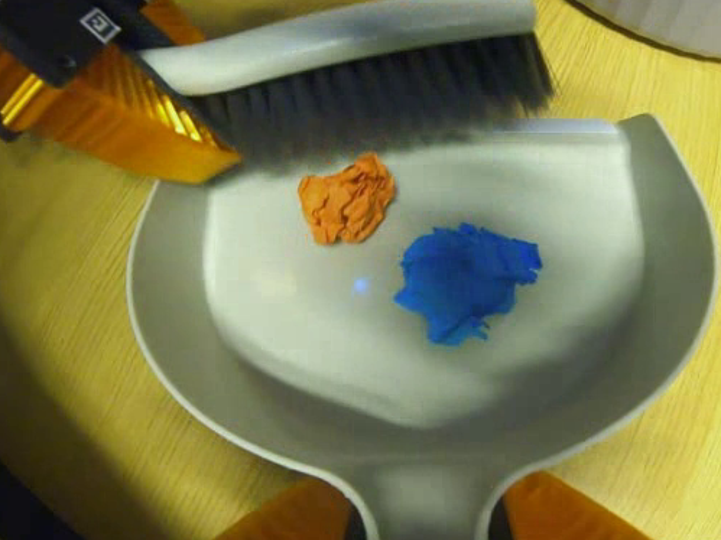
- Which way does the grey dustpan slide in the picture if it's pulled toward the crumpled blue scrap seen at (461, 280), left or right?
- Left.
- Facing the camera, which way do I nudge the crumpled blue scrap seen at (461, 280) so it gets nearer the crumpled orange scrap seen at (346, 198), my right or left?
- Right.
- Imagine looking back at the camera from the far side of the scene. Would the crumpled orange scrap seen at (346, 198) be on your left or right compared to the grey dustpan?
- Right.
